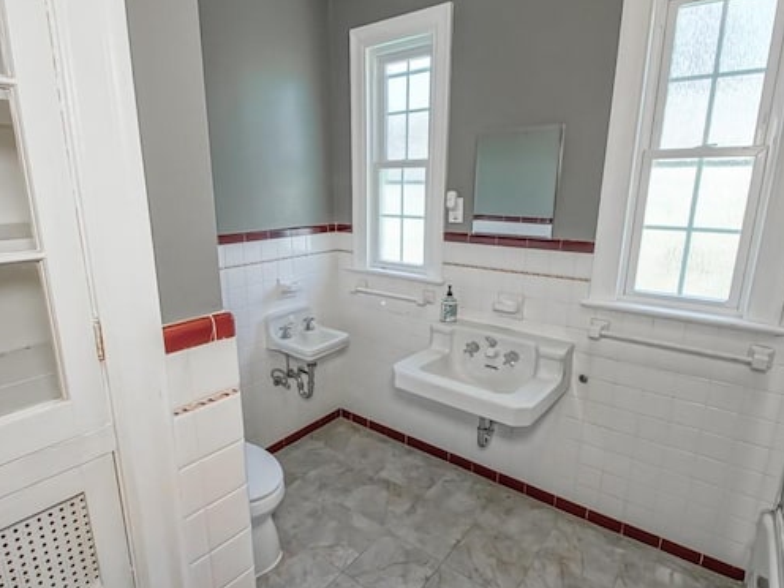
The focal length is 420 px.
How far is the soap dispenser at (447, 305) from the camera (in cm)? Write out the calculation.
Edge pixels: (450, 284), (447, 322)
Physical size ≈ 20.3 cm
Apparent size = sqrt((450 - 447)^2 + (322 - 284)^2) = 38 px
Distance = focal length * physical size / apparent size = 420 * 20.3 / 38 = 224.4 cm
